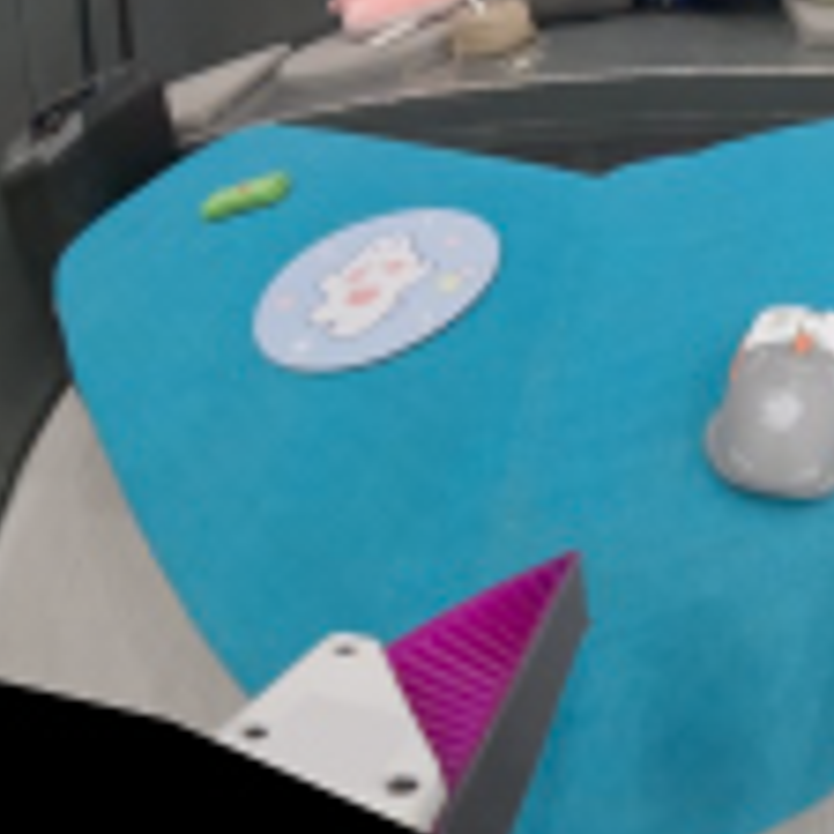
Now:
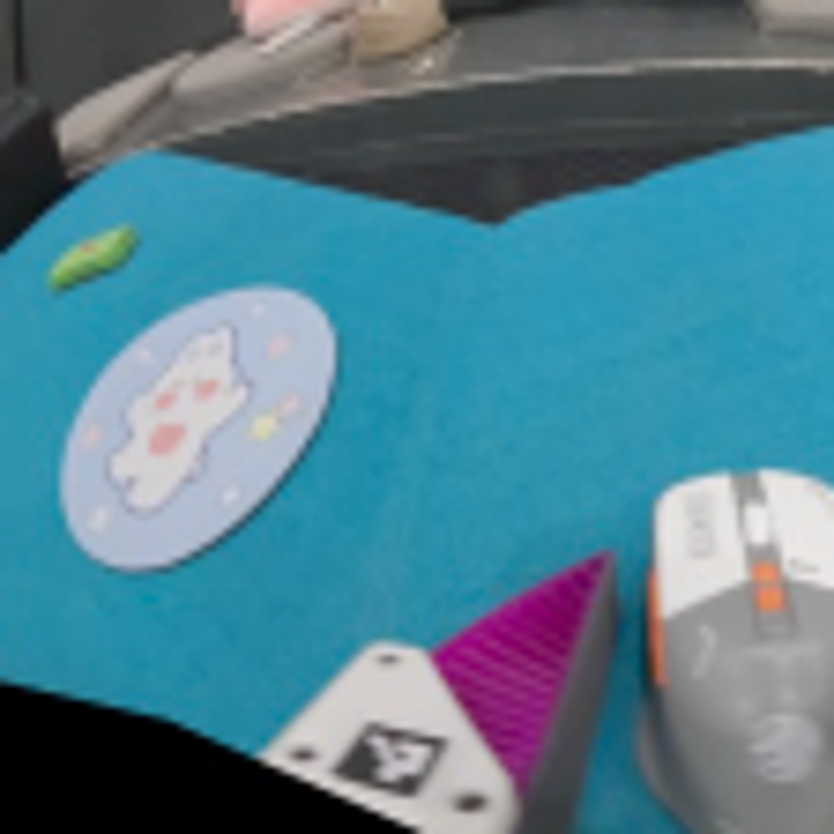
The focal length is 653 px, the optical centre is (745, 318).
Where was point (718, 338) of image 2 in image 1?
[756, 238]
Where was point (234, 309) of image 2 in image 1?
[407, 221]
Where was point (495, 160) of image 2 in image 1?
[582, 143]
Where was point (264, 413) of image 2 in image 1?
[448, 275]
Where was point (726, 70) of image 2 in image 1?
[770, 75]
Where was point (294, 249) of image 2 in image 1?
[446, 188]
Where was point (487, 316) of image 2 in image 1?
[605, 224]
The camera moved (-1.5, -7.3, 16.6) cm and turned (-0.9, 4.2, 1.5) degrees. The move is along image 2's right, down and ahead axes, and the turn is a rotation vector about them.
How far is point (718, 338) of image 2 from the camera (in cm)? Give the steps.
Same point in image 1: (756, 238)
Lens distortion: small
Corrected for the turn = (756, 238) rotated by (0.9, -4.2, -1.5) degrees = (706, 228)
Disparity in y = 228 - 338 = -110 px
Pixels from centre = 228 - 318 = -90 px
Depth = (focal length · move down - pixels from centre · move ahead) / disparity = (653 · (-7.3) - (-90) · 16.6) / (-110) = (-4766.9 - (-1494)) / (-110) = -3272.9 / (-110) = 29.8 cm
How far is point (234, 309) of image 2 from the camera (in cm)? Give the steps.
Same point in image 1: (407, 221)
Lens distortion: too large to triangulate
Depth ≈ 29.6 cm
